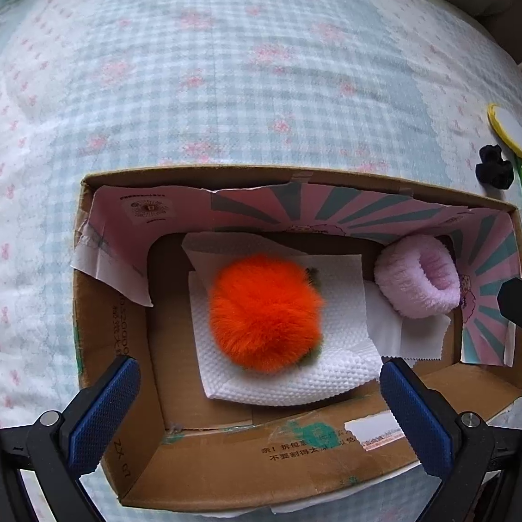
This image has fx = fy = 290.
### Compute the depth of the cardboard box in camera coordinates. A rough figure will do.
0.16 metres

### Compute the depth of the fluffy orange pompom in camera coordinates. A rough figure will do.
0.16 metres

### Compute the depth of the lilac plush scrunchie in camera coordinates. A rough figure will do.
0.20 metres

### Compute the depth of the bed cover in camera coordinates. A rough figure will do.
0.21 metres

